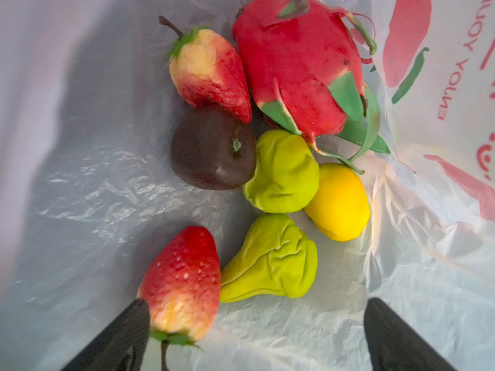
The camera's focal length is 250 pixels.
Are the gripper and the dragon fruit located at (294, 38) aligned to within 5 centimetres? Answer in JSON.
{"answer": false}
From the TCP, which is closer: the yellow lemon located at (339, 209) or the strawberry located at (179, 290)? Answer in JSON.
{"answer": "strawberry"}
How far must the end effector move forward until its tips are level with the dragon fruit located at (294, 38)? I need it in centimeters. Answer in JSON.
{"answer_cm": 13.2}
